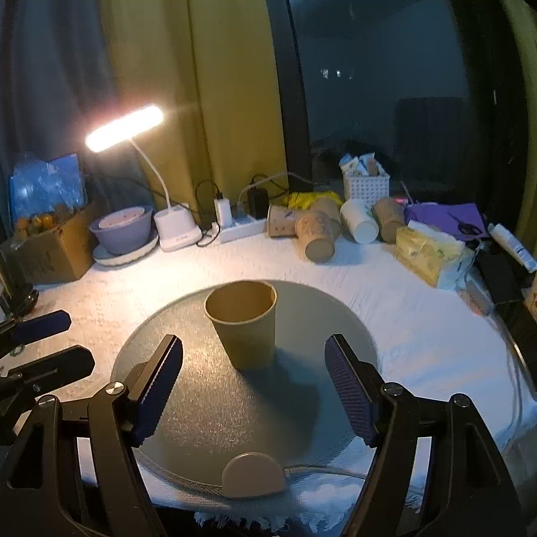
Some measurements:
Suppose a person claims the kraft paper cup at x=239, y=310 is farther from the lens than the desk lamp. Is that person wrong or right?
Answer: Wrong.
If the two were slid sideways, each keeping its distance from the camera, until they overlapped in the picture, which of the desk lamp or the kraft paper cup at x=239, y=310 would be partly hidden?
Answer: The desk lamp.
The desk lamp would end up on which side, left or right, if the picture were turned through 180°?
Answer: Right.
If a sheet were pulled sideways across the picture so it covered the desk lamp before the brown paper cup at x=315, y=237, which side would it come from, right or left?
Answer: Left.
Does the brown paper cup at x=315, y=237 fall short of being as close to the camera as the round grey turntable?
Answer: Yes.
